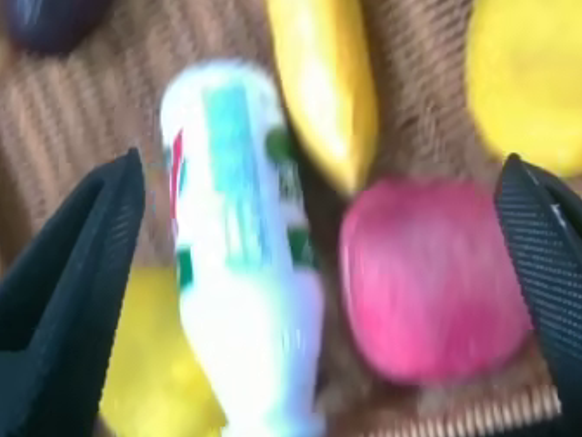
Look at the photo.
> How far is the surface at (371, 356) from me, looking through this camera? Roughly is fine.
Estimated at 20 centimetres.
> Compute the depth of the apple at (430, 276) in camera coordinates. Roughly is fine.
It's roughly 17 centimetres from the lens.
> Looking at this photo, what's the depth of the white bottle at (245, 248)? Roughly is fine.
It's 19 centimetres away.
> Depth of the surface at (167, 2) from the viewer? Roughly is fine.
27 centimetres or so.
